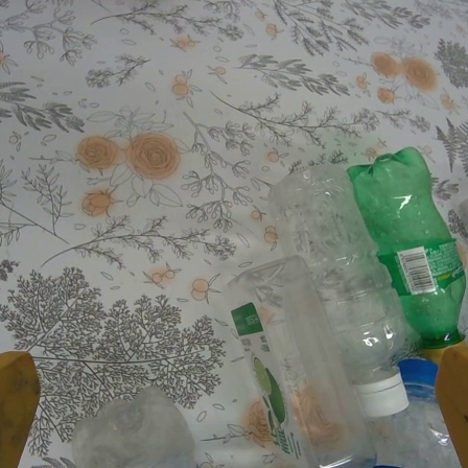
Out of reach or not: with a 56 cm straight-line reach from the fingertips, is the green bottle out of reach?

no

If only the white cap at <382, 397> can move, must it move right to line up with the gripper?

no

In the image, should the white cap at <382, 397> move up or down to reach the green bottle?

up

